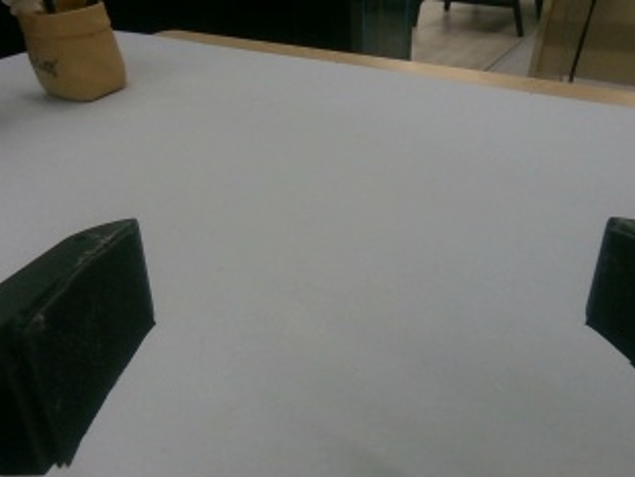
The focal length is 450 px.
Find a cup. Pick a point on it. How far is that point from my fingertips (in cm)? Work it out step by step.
Where the fingertips would meet: at (372, 271), depth ≈ 11.2 cm
Cup: at (74, 56), depth ≈ 39.6 cm
Forward = object depth − fingertip depth = 39.6 − 11.2 = 28.4 cm
Right of the fingertips ≈ -24.4 cm
Down from the fingertips ≈ -17.6 cm
Distance = √(forward² + right² + down²) = √(28.4² + (-24.4)² + (-17.6)²) = 41.4 cm
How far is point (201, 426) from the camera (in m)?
0.160
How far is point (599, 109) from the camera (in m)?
0.353
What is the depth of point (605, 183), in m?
0.269
